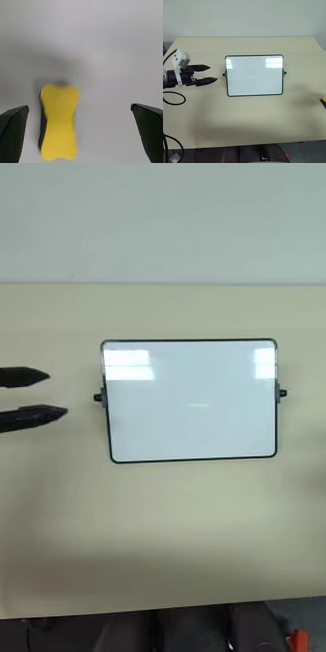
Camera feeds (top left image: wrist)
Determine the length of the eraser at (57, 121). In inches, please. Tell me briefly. Estimated 3 in.
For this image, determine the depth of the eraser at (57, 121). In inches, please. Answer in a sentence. I'd estimate 6 in.
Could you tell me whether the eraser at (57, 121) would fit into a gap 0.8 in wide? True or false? False.
